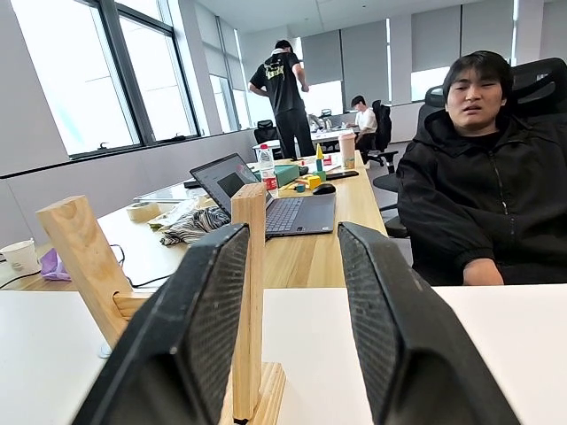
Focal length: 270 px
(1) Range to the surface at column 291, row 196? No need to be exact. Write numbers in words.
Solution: One hundred ten centimetres.
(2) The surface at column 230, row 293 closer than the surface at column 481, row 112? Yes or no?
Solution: Yes.
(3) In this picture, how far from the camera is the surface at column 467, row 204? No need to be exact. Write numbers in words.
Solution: Eighty-six centimetres.
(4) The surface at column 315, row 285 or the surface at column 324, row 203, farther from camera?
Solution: The surface at column 324, row 203.
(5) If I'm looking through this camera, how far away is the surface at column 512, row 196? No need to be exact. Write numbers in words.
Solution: Eighty-one centimetres.
